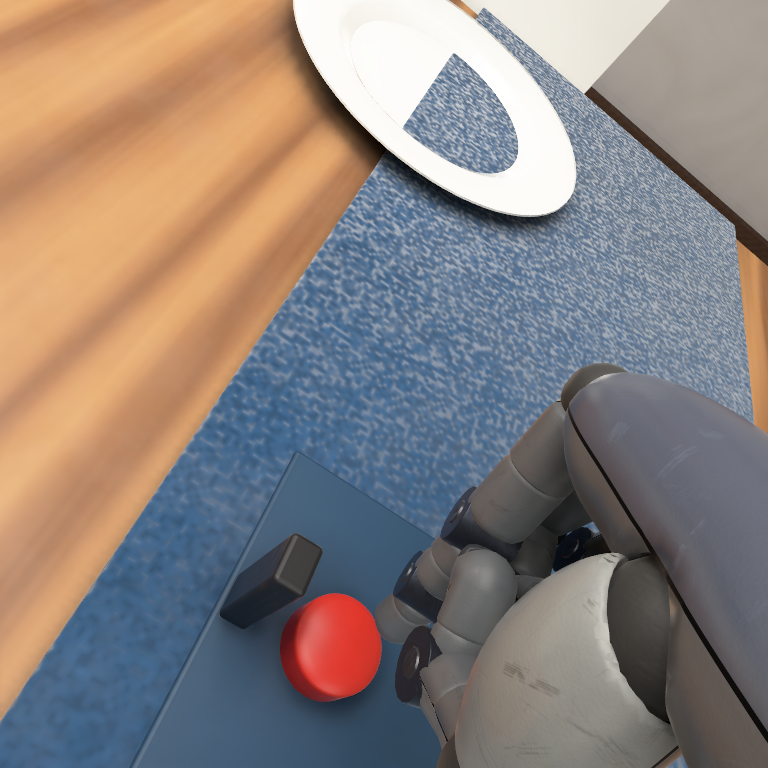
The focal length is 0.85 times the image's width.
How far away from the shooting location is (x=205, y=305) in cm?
30.7

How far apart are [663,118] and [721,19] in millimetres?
388

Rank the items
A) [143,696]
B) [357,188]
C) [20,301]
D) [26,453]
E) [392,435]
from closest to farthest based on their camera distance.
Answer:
[143,696]
[26,453]
[20,301]
[392,435]
[357,188]

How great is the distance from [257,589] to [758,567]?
0.160m

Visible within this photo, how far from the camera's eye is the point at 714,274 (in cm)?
62.7

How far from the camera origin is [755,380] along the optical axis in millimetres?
576

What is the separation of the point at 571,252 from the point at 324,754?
393mm

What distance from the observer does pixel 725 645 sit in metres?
0.075

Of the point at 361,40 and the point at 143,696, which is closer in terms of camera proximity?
the point at 143,696

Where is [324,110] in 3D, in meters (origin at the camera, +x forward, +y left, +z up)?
(0.433, 0.039, 0.181)

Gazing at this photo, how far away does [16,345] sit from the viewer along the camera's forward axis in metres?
0.252

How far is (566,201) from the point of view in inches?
20.10

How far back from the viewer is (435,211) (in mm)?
433

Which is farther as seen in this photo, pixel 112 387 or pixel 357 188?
pixel 357 188

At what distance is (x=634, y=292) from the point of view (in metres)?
0.524

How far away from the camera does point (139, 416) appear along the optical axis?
0.866ft

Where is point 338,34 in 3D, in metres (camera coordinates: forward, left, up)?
(0.460, 0.032, 0.245)

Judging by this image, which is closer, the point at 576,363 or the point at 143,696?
the point at 143,696

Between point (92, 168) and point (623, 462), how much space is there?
294mm

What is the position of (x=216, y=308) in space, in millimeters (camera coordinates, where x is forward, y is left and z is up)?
(310, 79, 36)

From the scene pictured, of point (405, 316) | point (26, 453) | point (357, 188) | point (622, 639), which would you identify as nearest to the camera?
point (622, 639)

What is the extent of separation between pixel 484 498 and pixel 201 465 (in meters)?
0.144

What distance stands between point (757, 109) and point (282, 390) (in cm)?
290.3
